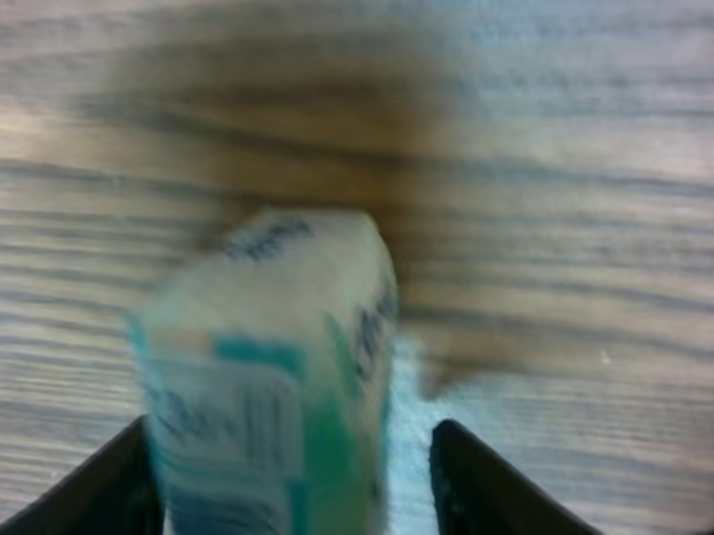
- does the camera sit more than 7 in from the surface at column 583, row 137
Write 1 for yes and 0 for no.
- 0
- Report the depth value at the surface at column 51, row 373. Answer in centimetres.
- 10.9 cm
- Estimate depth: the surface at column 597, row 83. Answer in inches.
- 3.4 in
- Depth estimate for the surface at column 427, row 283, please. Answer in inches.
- 3.9 in
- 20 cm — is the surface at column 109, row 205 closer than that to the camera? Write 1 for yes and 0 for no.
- 1
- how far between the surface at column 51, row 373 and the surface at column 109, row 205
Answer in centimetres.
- 4.6 cm
